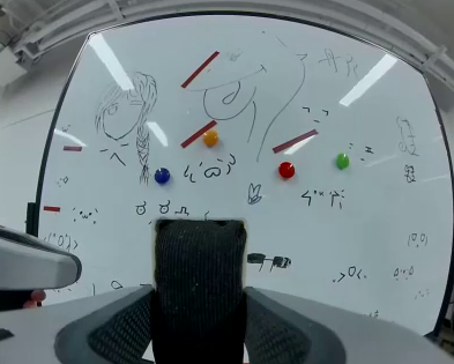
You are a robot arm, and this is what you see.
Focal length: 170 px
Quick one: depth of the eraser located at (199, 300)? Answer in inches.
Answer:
3.3 in
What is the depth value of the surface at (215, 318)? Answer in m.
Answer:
0.082 m
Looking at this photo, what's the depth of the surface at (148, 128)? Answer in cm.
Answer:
32.6 cm
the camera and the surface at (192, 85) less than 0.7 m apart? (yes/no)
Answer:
Yes
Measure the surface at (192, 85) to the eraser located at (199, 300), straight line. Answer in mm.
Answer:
385 mm
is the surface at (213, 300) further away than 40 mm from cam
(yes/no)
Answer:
Yes
